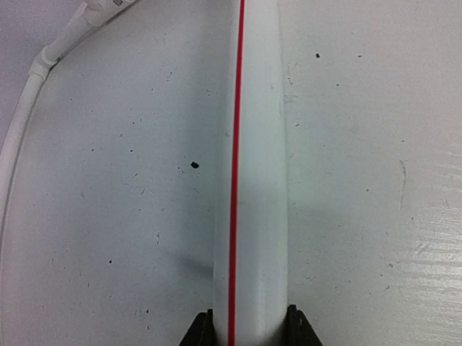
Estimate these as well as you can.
### Distance and direction, both horizontal and vertical, from the gripper's aim to the red-striped white pipe at x=250, y=271? Answer in a sentence.
You point straight at the red-striped white pipe at x=250, y=271 after moving 1 millimetre left and 24 millimetres up.

